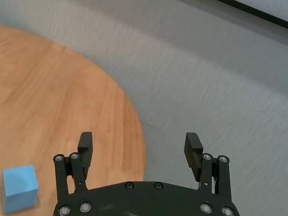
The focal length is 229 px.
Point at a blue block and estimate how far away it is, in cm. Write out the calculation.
Pixel: (19, 187)
Edges: (2, 190), (38, 188)
Apparent size = sqrt((38 - 2)**2 + (190 - 188)**2) = 36 px
Real size ~ 3.3 cm
Depth = focal length * real size / apparent size = 229 * 3.3 / 36 = 21.0 cm
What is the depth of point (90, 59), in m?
0.594
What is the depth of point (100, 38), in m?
0.564
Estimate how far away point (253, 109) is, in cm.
53.1
